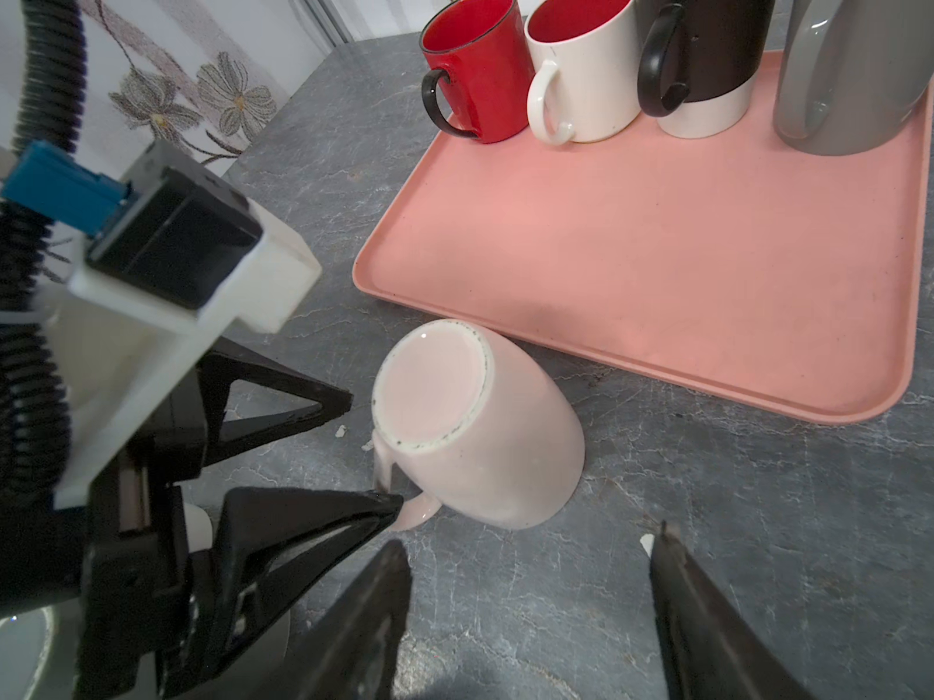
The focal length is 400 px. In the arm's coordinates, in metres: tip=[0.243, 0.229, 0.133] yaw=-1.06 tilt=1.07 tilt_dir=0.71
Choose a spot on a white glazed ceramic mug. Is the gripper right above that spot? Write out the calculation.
White glazed ceramic mug: at (478, 429)
Spot straight below the gripper: (610, 584)
Offset right in the picture ≈ -0.026 m
Offset up in the picture ≈ 0.042 m
Picture right, in the arm's axes = (cos(yaw), sin(yaw)) = (cos(-1.06), sin(-1.06)) = (0.489, -0.872)
Picture up, in the arm's axes = (-sin(yaw), cos(yaw)) = (0.872, 0.489)
Move = offset right × picture right + offset up × picture up = -0.026 × (0.489, -0.872) + 0.042 × (0.872, 0.489) = (0.024, 0.043) m
Goal = tip + move = (0.243, 0.229) + (0.024, 0.043) = (0.267, 0.272) m
Distance to move = √(0.024² + 0.043²) = 0.049 m
Lined up (within 0.02 m)? 0.049 ≥ 0.02, so no
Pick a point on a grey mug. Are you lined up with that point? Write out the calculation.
Grey mug: at (864, 49)
Spot straight below the gripper: (610, 584)
Offset right in the picture ≈ 0.169 m
Offset up in the picture ≈ 0.216 m
Picture right, in the arm's axes = (cos(yaw), sin(yaw)) = (cos(-1.06), sin(-1.06)) = (0.489, -0.872)
Picture up, in the arm's axes = (-sin(yaw), cos(yaw)) = (0.872, 0.489)
Move = offset right × picture right + offset up × picture up = 0.169 × (0.489, -0.872) + 0.216 × (0.872, 0.489) = (0.271, -0.042) m
Goal = tip + move = (0.243, 0.229) + (0.271, -0.042) = (0.514, 0.187) m
Distance to move = √(0.271² + (-0.042)²) = 0.274 m
Lined up (within 0.02 m)? 0.274 ≥ 0.02, so no
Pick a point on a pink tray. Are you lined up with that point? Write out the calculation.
Pink tray: at (716, 263)
Spot straight below the gripper: (610, 584)
Offset right in the picture ≈ 0.087 m
Offset up in the picture ≈ 0.161 m
Picture right, in the arm's axes = (cos(yaw), sin(yaw)) = (cos(-1.06), sin(-1.06)) = (0.489, -0.872)
Picture up, in the arm's axes = (-sin(yaw), cos(yaw)) = (0.872, 0.489)
Move = offset right × picture right + offset up × picture up = 0.087 × (0.489, -0.872) + 0.161 × (0.872, 0.489) = (0.183, 0.003) m
Goal = tip + move = (0.243, 0.229) + (0.183, 0.003) = (0.426, 0.232) m
Distance to move = √(0.183² + 0.003²) = 0.183 m
Lined up (within 0.02 m)? 0.183 ≥ 0.02, so no
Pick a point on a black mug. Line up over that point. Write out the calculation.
Black mug: at (704, 45)
Spot straight below the gripper: (610, 584)
Offset right in the picture ≈ 0.102 m
Offset up in the picture ≈ 0.260 m
Picture right, in the arm's axes = (cos(yaw), sin(yaw)) = (cos(-1.06), sin(-1.06)) = (0.489, -0.872)
Picture up, in the arm's axes = (-sin(yaw), cos(yaw)) = (0.872, 0.489)
Move = offset right × picture right + offset up × picture up = 0.102 × (0.489, -0.872) + 0.260 × (0.872, 0.489) = (0.277, 0.038) m
Goal = tip + move = (0.243, 0.229) + (0.277, 0.038) = (0.520, 0.267) m
Distance to move = √(0.277² + 0.038²) = 0.280 m
Lined up to begin with (within 0.02 m)? 0.280 ≥ 0.02, so no
